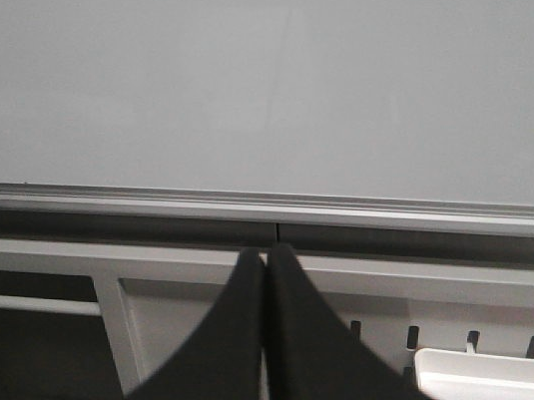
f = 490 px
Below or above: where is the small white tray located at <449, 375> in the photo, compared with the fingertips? The small white tray located at <449, 375> appears below the fingertips in the photo.
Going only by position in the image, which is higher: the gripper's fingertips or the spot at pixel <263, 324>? In the image, the gripper's fingertips appear higher than the spot at pixel <263, 324>.
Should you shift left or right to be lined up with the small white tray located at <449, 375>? I'd say right.
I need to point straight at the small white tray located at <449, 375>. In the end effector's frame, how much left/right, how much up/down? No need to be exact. Move the gripper 13 centimeters right and 20 centimeters down.
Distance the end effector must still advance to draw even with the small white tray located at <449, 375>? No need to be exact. About 17 centimeters, forward only.
